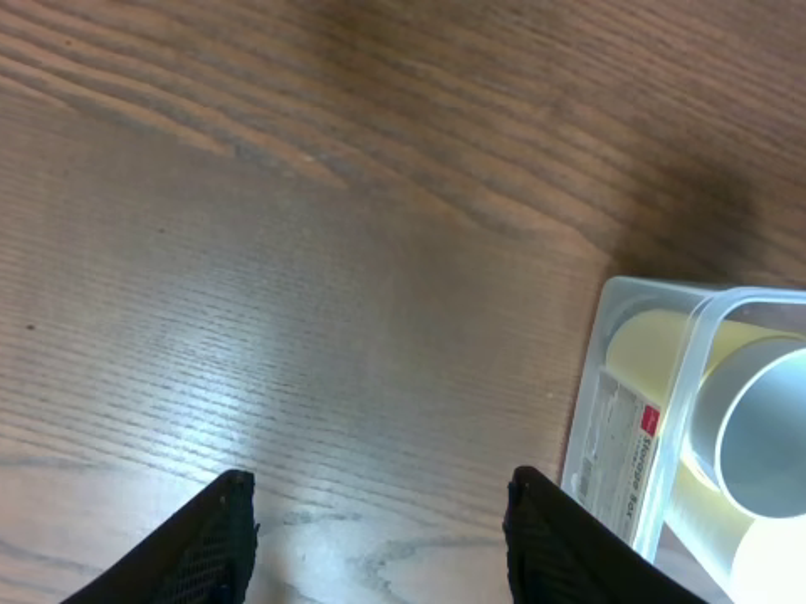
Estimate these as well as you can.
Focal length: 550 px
Only counting the approach direction, the cup at pixel (788, 411) is forward of the fingertip plane by 12.5 centimetres.
The straight-line distance between the gripper tips and the container at pixel (623, 395) is 21.7 centimetres.
Lining my fingers up with the cup at pixel (788, 411) takes a sideways move of 18.8 centimetres right.
